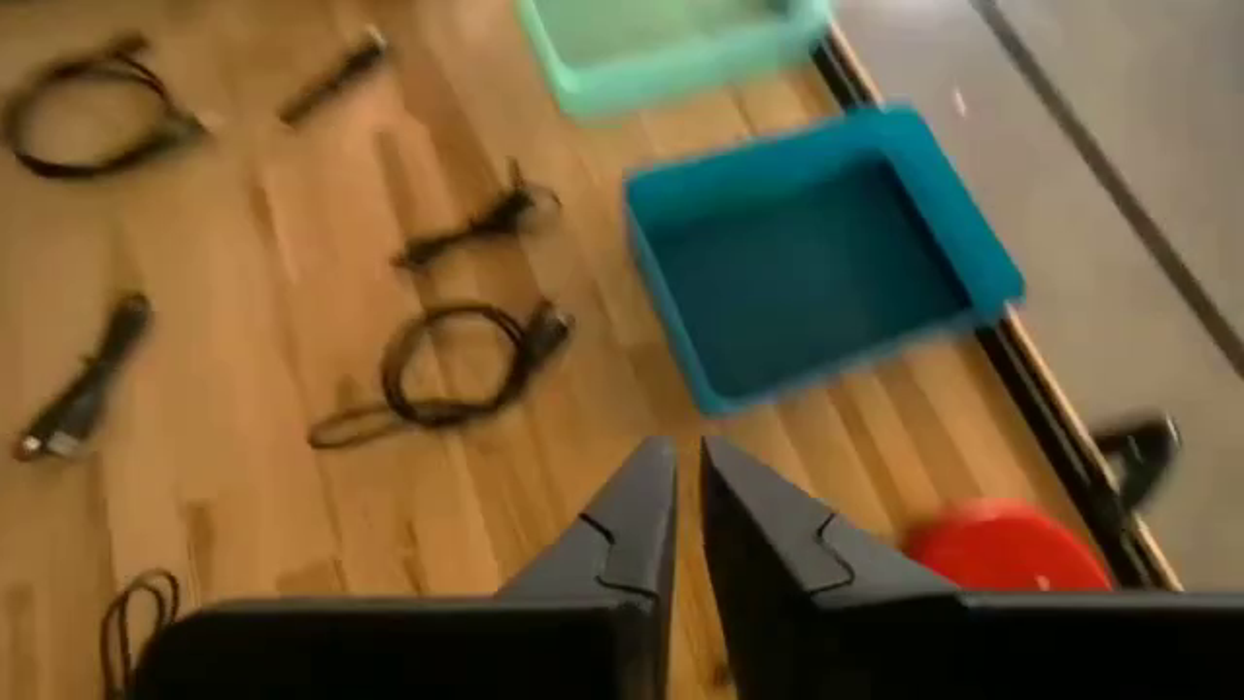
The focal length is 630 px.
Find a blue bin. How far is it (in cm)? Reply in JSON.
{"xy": [819, 249], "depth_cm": 52.5}
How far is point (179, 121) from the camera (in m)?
0.49
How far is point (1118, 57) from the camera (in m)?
1.92
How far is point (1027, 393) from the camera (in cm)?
49.1
